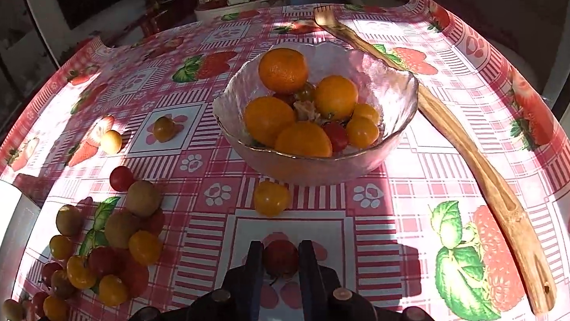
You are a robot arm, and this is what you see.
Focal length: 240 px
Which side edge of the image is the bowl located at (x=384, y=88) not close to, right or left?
Left.
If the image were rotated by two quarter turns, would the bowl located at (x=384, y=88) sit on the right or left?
Left.
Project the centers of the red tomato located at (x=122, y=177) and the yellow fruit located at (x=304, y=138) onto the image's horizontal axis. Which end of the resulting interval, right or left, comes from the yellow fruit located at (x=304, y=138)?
Right.
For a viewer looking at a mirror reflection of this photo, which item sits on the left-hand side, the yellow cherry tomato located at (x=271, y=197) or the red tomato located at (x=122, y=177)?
The yellow cherry tomato.
